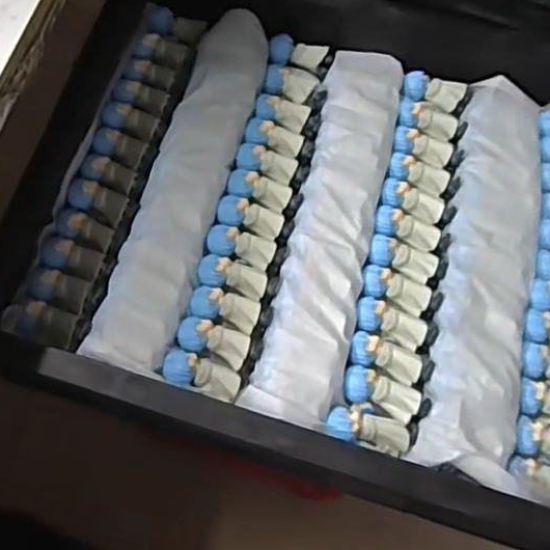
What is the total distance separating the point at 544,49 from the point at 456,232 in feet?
0.620

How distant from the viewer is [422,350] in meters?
0.523

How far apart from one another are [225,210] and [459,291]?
7.59 inches

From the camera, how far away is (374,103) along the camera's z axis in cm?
58.5

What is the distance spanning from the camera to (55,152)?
504 millimetres

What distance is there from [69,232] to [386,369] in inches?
10.70

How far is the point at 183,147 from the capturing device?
1.789ft

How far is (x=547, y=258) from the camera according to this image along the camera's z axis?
0.559m

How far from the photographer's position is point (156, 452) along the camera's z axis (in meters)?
1.003

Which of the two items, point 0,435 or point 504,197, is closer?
point 504,197

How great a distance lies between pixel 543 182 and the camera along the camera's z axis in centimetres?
59.1

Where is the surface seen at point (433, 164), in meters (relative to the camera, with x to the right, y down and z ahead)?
(0.132, -0.098, 0.590)

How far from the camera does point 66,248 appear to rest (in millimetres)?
502

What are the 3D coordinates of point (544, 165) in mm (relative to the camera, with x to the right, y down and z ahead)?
(224, -96, 598)

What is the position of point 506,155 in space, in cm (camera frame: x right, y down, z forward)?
(18.8, -10.2, 58.1)

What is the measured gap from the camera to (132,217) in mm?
527

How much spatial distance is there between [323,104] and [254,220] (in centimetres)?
13.8

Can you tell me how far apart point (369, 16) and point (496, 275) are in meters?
0.259

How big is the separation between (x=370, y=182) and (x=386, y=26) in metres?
0.161
